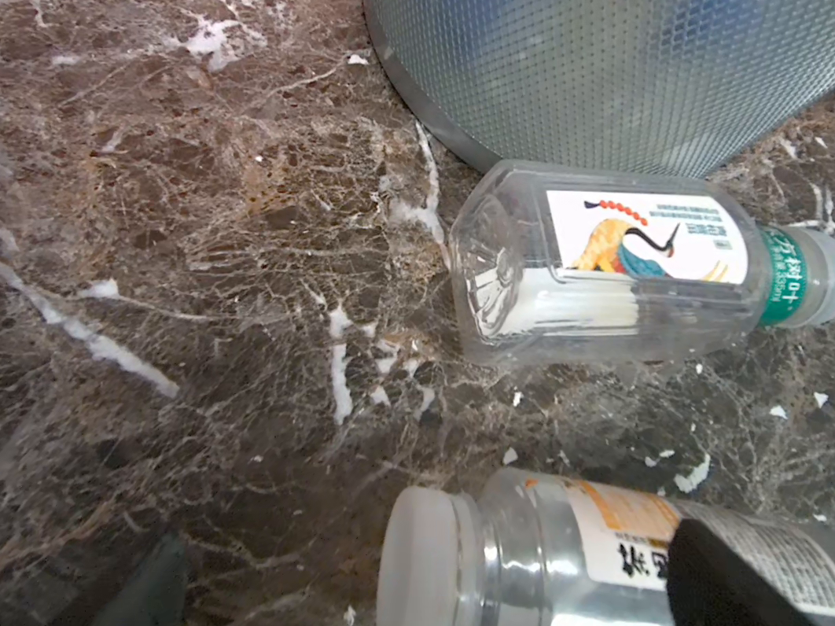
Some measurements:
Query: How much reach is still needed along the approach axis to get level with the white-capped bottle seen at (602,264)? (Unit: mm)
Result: 81
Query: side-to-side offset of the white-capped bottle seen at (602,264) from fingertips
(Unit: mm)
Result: 57 right
